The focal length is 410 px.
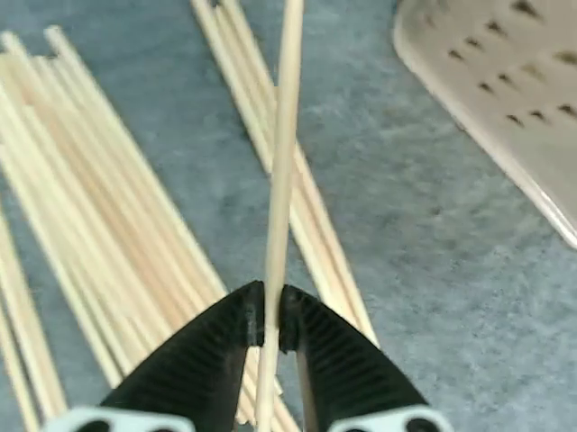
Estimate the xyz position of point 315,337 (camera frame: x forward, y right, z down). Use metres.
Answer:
(0.103, 0.004, 0.031)

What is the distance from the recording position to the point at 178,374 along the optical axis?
0.087 meters

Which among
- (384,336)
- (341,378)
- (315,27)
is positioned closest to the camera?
(341,378)

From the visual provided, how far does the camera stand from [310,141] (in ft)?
0.588

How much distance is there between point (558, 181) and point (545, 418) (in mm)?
123

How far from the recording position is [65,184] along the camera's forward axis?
0.576 feet

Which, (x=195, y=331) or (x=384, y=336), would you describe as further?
(x=384, y=336)

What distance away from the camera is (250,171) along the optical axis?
18.1 cm

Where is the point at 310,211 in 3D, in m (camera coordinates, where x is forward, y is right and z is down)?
(0.182, 0.005, -0.002)

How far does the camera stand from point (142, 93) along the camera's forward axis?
176mm

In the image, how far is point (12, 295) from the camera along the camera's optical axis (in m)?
0.186

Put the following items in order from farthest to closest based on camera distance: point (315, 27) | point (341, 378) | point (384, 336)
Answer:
point (384, 336) → point (315, 27) → point (341, 378)

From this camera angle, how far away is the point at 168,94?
17.6cm

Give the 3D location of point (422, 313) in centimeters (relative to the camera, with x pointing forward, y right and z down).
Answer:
(19.1, 5.8, 4.6)

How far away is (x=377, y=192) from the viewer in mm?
183

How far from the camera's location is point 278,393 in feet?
0.630

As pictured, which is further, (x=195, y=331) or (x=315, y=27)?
(x=315, y=27)

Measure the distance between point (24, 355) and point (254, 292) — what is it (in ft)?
0.469

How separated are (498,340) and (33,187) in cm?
22.1

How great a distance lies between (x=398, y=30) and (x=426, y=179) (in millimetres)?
64

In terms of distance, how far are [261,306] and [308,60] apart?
4.30 inches

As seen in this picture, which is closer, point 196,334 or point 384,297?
point 196,334

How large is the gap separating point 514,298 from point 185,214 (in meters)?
0.157
